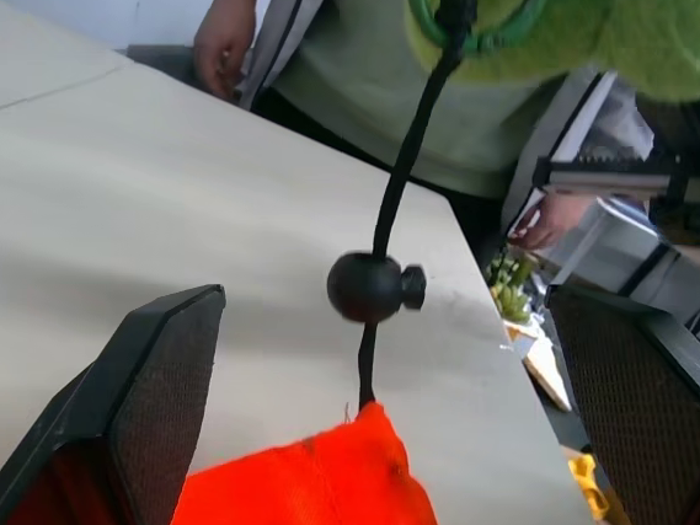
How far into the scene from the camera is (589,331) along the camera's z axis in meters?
0.088

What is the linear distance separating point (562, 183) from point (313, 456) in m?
0.136

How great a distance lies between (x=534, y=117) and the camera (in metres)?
0.612

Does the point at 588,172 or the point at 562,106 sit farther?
the point at 562,106

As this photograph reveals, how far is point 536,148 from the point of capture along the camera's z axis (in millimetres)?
604

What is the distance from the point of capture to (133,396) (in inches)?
2.46

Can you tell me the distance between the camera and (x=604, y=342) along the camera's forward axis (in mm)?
83

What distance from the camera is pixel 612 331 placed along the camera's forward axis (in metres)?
0.081

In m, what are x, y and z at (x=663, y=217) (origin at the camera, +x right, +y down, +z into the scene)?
(0.100, -0.015, 0.155)

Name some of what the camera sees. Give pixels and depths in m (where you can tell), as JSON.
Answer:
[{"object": "person", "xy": [354, 60]}, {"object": "round black bead", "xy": [369, 287], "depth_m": 0.141}]

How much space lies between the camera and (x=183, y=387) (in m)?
0.078

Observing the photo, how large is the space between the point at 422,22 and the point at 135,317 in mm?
75

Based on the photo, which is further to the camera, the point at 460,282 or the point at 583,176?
the point at 460,282

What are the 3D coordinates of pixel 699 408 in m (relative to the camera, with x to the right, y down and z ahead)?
(0.045, 0.019, 0.062)

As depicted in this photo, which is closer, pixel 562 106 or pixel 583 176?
pixel 583 176

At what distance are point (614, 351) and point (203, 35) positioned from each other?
700 millimetres

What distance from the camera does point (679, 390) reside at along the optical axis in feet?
0.214

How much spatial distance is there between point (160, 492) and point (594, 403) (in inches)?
2.86
